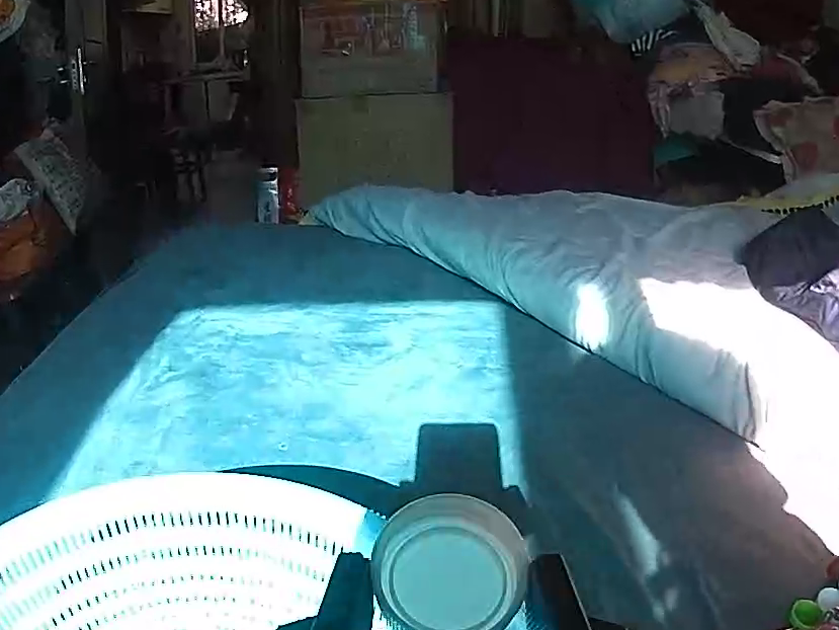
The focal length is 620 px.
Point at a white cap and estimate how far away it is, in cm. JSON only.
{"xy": [447, 561], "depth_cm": 11.9}
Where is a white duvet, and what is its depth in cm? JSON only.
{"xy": [639, 282], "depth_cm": 79.0}
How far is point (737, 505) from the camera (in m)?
0.565
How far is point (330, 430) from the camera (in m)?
0.646
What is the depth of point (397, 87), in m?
1.545
